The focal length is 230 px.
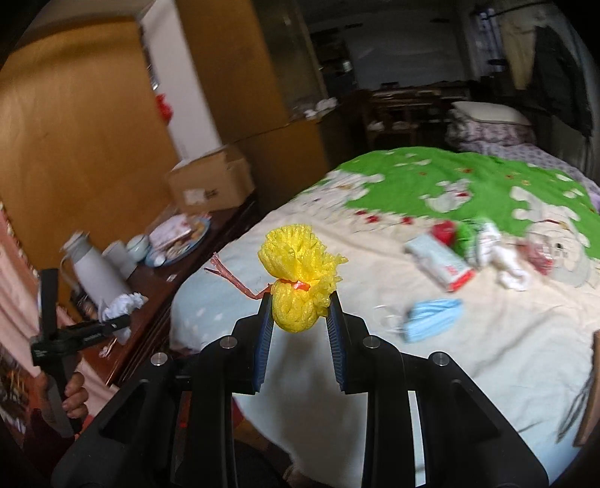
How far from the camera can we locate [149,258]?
0.80 meters

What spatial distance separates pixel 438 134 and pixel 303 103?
1.97 m

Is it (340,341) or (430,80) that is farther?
(430,80)

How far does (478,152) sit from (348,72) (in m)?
2.87

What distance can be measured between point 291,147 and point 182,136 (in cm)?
67.7

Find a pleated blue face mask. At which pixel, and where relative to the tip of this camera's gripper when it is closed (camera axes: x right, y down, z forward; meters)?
(431, 319), offset (0.141, 0.051, 0.083)

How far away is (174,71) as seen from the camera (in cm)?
88.3

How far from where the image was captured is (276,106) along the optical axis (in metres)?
0.93

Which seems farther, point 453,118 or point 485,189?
point 453,118

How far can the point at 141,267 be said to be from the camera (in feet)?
2.68

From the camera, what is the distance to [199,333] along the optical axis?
13.44 inches

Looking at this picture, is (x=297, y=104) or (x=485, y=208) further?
(x=297, y=104)

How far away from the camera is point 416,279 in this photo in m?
0.30

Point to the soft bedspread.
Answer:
[469, 360]

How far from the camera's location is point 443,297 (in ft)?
0.84

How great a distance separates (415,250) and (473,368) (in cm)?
19.1

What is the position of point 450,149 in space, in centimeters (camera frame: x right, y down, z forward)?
(137.1, -82.4, 168.9)

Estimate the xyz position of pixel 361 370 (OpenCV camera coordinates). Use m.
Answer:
(0.020, 0.044, 0.066)

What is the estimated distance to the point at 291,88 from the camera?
101.7cm
